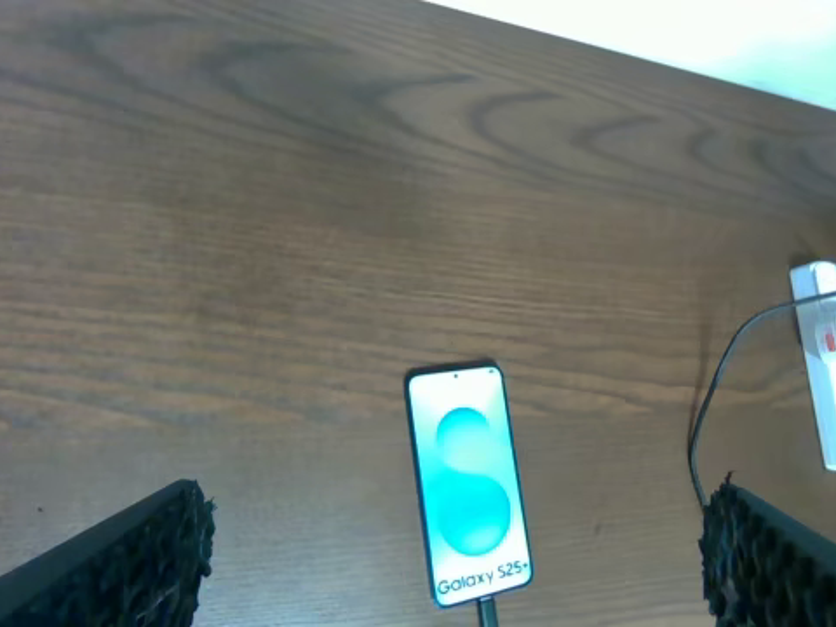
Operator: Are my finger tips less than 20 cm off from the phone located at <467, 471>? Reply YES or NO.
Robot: NO.
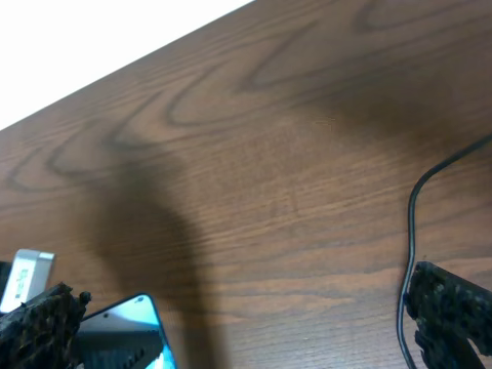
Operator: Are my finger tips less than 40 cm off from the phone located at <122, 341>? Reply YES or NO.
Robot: YES.
